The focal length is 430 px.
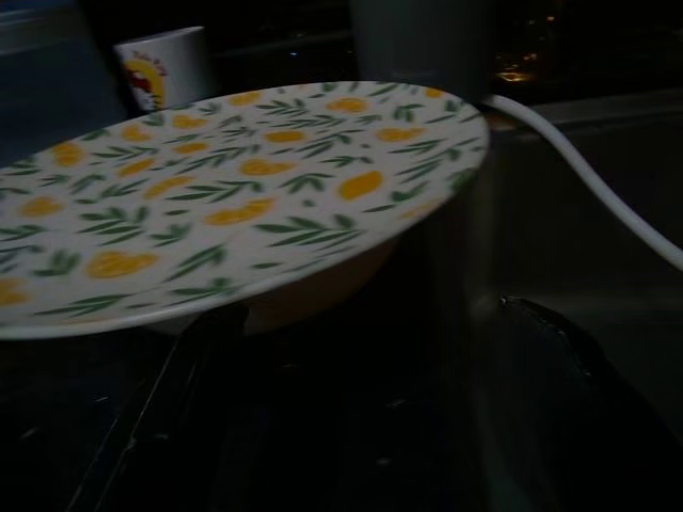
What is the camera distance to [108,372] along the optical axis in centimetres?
16.3

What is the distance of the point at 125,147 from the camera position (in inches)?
8.88

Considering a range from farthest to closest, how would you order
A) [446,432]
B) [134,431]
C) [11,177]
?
1. [11,177]
2. [446,432]
3. [134,431]

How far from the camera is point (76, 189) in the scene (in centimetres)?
19.1

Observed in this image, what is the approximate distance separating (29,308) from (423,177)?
0.127 metres

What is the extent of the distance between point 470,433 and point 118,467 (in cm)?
9.5

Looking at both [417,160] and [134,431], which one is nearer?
[134,431]

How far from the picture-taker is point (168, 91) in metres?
0.329

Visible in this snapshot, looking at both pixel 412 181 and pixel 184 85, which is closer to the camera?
pixel 412 181

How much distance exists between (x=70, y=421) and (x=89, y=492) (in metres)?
0.107

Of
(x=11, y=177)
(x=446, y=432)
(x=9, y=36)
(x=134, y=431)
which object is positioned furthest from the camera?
(x=9, y=36)

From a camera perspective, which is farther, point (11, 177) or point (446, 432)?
point (11, 177)

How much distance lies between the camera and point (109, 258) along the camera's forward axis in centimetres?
14.3

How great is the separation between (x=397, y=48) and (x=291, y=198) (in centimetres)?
19.5

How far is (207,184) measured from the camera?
0.182 metres

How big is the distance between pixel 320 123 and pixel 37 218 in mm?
131

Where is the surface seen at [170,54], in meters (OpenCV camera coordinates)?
(-0.129, -0.147, 0.321)

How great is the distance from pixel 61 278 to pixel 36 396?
5.3 centimetres

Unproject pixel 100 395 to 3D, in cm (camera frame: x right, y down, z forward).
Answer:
(-8.6, 5.2, 15.3)

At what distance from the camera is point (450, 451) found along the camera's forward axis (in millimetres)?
117

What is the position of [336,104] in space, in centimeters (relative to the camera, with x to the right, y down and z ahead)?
(-0.3, -7.9, 23.2)

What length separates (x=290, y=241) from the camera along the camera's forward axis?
0.132m

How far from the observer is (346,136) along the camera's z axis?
0.199 metres
